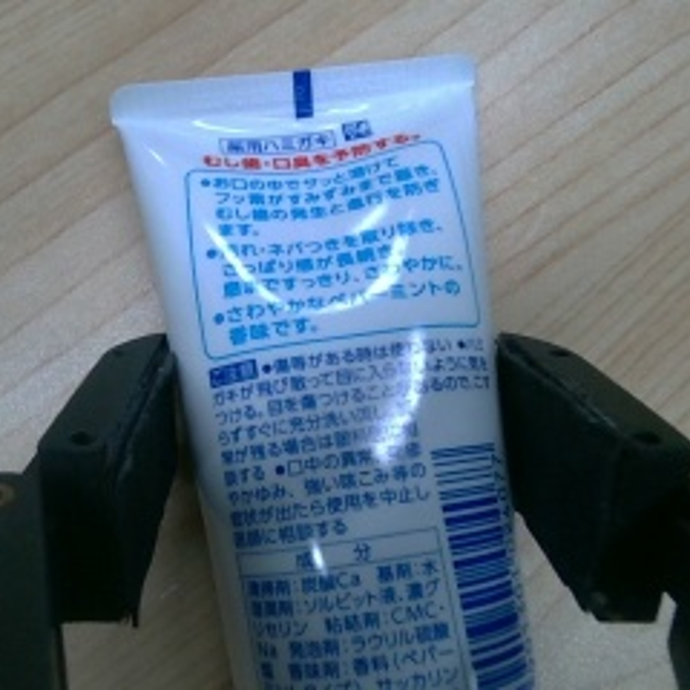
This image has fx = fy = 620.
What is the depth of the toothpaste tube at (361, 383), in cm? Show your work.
Physical size ≈ 4.3 cm
Opposite edges: (183, 401), (494, 370)
Size in the image = √((494 − 183)² + (401 − 370)²) = 313 px
Depth = focal length × physical size / size in the image = 620 × 4.3 / 313 = 8.5 cm
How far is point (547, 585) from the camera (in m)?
0.107
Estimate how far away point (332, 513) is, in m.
0.079
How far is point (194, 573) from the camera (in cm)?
10.8
